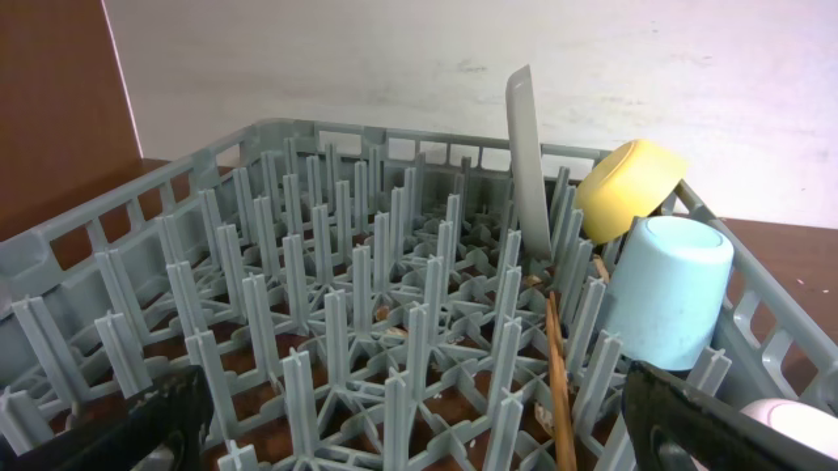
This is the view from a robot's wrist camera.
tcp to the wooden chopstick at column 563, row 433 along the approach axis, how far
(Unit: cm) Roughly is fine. 10 centimeters
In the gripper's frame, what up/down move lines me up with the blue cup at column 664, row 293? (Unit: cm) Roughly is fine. Down 8 centimeters
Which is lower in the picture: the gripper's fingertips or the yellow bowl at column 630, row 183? The gripper's fingertips
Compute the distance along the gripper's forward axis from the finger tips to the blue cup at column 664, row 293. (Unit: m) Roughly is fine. 0.15 meters
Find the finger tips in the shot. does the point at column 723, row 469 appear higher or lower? Lower
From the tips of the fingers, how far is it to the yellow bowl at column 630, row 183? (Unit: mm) 368 millimeters
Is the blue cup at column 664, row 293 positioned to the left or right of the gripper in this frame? Right
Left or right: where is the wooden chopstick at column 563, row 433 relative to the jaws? Right
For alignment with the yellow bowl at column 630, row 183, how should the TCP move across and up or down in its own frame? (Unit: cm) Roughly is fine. Right 20 centimeters; down 6 centimeters
